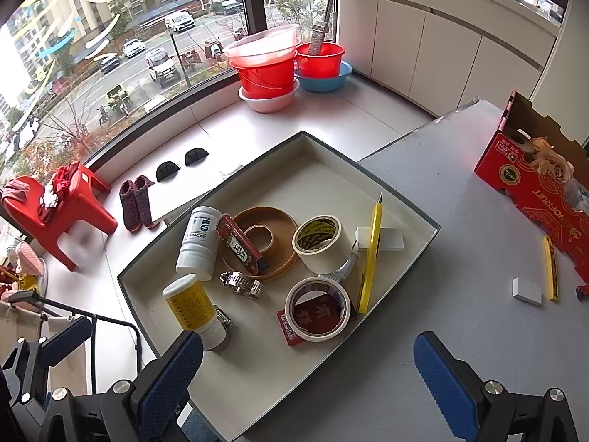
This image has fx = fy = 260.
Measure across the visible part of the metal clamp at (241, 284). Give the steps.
True size ~ 4.0 cm
Edges: (220, 274), (259, 293)
Size in the image = sqrt((259 - 220)**2 + (293 - 274)**2) = 43 px
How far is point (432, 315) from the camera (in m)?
0.24
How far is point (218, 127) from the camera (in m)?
1.19
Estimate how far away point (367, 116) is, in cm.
116.0
